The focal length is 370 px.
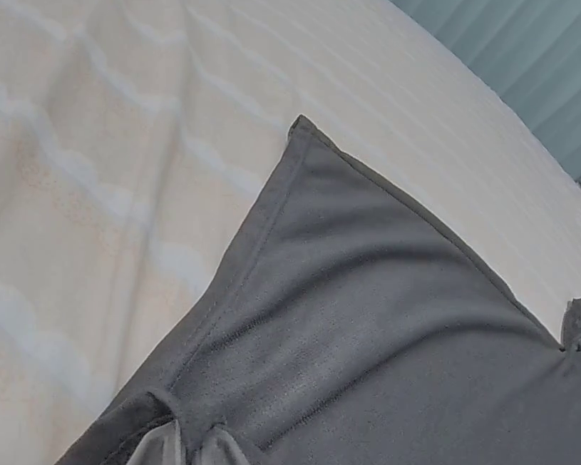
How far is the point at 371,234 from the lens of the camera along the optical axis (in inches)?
10.17

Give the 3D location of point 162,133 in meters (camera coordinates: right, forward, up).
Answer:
(-0.073, 0.205, 0.059)

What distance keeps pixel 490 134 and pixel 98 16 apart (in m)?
0.733

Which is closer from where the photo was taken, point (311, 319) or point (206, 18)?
point (311, 319)

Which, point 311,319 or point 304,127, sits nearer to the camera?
point 311,319

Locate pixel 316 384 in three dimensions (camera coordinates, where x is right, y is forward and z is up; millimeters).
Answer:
(14, 169, -70)

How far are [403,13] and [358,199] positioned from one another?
3.577 ft

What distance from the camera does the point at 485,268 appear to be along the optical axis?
1.131 ft

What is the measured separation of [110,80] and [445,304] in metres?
0.280

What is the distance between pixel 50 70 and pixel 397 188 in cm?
27.6

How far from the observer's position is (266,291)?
18.0 centimetres

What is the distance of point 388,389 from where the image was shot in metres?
0.198

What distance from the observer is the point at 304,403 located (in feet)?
0.527

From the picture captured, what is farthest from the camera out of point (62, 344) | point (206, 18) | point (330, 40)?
point (330, 40)

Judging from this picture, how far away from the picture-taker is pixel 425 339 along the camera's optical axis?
240 mm

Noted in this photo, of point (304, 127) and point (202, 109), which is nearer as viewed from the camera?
point (202, 109)

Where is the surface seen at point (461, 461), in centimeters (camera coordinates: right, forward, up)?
(11.3, 20.7, -13.7)

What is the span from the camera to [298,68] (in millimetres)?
370

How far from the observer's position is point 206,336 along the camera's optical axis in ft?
0.497

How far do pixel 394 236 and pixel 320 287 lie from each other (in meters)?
0.096

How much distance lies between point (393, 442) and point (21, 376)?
0.592 feet

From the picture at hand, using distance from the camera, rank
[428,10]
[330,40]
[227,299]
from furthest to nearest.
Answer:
[428,10]
[330,40]
[227,299]

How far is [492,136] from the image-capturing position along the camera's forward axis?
72.7 cm
